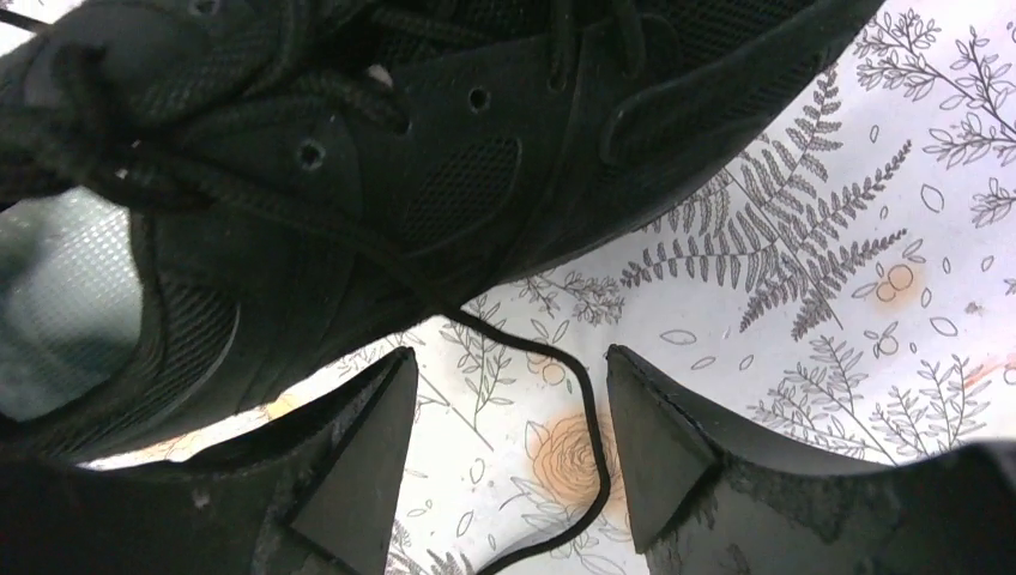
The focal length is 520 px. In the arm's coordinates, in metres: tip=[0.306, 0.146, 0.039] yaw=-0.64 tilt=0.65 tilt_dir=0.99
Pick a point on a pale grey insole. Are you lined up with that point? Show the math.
Pale grey insole: pixel (68, 274)
Going straight down, the gripper lands at: (515, 322)
Error right in the image: about -0.074 m
Error up in the image: about 0.034 m
Image right, in the arm's axes = (cos(yaw), sin(yaw)) = (cos(-0.64), sin(-0.64)) = (0.802, -0.597)
Image up, in the arm's axes = (-sin(yaw), cos(yaw)) = (0.597, 0.802)
Move = error right * image right + error up * image up = -0.074 * (0.802, -0.597) + 0.034 * (0.597, 0.802) = (-0.039, 0.071) m
Goal = tip + move = (0.306, 0.146) + (-0.039, 0.071) = (0.267, 0.217) m
Distance to move = sqrt((-0.039)^2 + 0.071^2) = 0.081 m
Lined up (within 0.02 m)? 0.081 >= 0.02, so no
